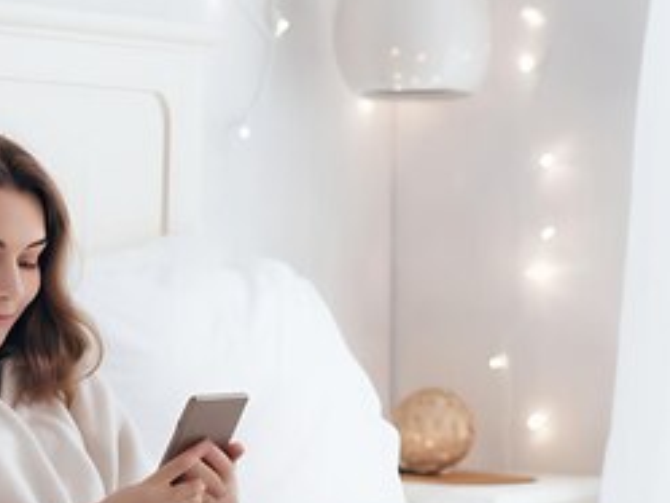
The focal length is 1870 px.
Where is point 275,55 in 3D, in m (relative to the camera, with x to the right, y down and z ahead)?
(-0.10, -0.33, 3.16)

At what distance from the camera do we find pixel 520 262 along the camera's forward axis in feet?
10.6

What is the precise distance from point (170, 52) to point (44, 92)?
277 millimetres

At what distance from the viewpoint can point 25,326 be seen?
210cm

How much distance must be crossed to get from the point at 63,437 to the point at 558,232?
1362mm

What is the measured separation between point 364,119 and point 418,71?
374 mm

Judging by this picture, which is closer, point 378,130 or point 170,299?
point 170,299

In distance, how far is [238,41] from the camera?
3078mm

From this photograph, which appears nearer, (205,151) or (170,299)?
(170,299)

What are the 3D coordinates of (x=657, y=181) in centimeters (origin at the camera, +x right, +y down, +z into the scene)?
(49, -11, 289)

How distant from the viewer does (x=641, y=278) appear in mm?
2894

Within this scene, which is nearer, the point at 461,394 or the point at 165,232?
the point at 165,232

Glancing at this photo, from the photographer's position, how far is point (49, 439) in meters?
2.03

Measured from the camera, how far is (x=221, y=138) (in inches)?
120

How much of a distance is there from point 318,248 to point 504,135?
0.38 metres

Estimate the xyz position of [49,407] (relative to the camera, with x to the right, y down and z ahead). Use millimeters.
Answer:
(-316, 173, 2060)

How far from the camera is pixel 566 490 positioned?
293cm

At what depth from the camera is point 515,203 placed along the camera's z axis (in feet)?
10.7

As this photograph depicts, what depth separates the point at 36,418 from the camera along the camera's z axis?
204 cm

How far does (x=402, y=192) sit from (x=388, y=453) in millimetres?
950

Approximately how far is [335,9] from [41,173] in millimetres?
1220
